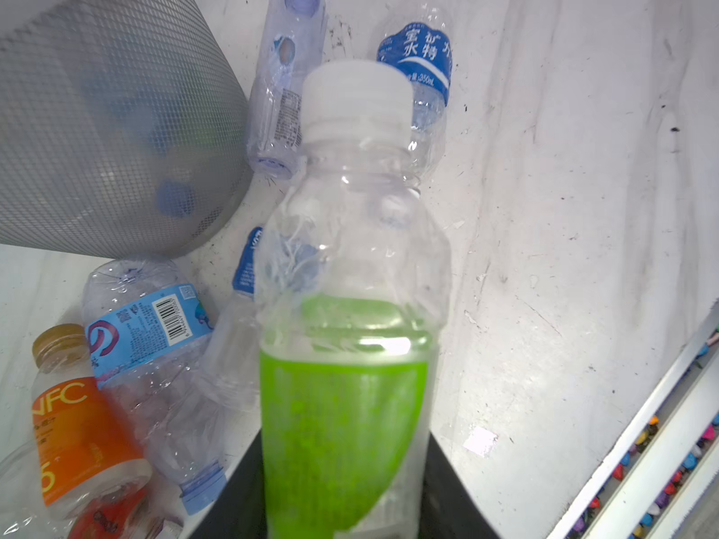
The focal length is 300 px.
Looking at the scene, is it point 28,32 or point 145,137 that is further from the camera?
point 145,137

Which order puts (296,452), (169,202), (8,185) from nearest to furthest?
(296,452) < (8,185) < (169,202)

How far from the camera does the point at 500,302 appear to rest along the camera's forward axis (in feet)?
0.845

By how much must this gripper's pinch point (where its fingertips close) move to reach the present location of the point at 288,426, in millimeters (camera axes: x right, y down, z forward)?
(-9, -20, -33)

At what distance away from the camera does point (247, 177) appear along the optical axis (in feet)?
0.940

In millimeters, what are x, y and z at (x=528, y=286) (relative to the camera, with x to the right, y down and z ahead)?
(138, 13, 257)

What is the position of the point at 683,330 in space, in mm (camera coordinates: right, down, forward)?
(244, 43, 242)

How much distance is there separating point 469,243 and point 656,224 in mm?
144

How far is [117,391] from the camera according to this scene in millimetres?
224

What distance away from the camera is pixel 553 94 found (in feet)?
0.910

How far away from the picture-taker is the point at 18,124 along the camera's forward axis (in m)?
0.120

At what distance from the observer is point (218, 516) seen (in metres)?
0.060

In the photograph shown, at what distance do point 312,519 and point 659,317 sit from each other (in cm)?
30.1

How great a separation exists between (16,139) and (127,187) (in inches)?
2.32

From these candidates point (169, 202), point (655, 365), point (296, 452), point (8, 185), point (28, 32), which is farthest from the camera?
point (655, 365)

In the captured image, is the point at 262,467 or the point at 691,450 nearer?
the point at 262,467

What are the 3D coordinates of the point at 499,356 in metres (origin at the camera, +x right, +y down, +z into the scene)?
(0.112, 0.066, 0.252)

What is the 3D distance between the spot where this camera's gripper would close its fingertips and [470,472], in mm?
199

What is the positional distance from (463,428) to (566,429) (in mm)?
76

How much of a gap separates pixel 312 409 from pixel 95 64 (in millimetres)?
174

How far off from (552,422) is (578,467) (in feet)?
0.107

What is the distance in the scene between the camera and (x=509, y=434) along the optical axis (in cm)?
24.4

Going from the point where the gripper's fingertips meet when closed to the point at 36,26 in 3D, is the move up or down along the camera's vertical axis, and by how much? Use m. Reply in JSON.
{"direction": "up", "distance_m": 0.135}

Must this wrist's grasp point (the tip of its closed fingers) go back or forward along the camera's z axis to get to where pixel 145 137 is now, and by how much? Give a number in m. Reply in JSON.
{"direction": "forward", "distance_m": 0.078}

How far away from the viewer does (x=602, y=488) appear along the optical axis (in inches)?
9.30

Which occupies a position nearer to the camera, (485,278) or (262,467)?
(262,467)

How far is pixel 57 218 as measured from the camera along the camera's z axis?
175mm
